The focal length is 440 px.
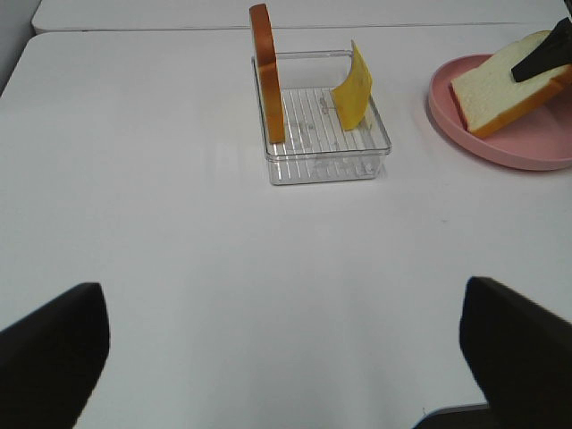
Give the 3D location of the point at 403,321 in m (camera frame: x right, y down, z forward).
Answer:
(0.101, 0.107, 0.377)

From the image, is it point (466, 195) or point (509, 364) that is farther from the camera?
point (466, 195)

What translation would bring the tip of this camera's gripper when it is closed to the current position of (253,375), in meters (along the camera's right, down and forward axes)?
(-0.024, 0.108, 0.222)

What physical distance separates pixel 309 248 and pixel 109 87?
1.171 feet

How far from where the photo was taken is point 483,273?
1.343 feet

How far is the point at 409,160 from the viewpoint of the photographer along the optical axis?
0.509 metres

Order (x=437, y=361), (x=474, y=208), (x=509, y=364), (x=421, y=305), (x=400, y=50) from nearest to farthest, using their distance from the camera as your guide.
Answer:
(x=509, y=364), (x=437, y=361), (x=421, y=305), (x=474, y=208), (x=400, y=50)

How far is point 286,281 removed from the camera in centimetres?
39.9

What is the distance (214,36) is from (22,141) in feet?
1.027

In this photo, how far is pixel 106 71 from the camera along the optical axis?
60.6 centimetres

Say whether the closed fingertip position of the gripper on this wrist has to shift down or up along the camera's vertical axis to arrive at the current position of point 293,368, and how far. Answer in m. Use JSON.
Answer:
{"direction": "down", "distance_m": 0.104}

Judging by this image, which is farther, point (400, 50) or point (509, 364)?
point (400, 50)

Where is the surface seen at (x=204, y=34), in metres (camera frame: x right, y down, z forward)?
(-0.122, -0.246, 0.679)

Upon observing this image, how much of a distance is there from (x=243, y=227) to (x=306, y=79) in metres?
0.252

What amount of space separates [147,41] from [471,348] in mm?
657

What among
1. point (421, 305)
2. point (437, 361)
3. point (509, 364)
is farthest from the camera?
point (421, 305)

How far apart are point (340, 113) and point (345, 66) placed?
0.072 m

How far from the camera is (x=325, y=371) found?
34.7 centimetres

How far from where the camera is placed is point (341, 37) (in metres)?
0.685

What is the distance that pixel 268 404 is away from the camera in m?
0.329

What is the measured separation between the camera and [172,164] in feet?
1.620

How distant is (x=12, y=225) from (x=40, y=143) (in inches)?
4.67

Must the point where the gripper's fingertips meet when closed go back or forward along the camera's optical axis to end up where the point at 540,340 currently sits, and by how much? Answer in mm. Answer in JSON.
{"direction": "back", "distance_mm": 32}

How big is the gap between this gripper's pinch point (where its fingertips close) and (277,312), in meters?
0.267

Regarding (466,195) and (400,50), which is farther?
(400,50)

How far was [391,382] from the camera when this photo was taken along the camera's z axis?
1.125 feet

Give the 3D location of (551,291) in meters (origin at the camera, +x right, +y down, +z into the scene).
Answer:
(0.240, 0.087, 0.399)
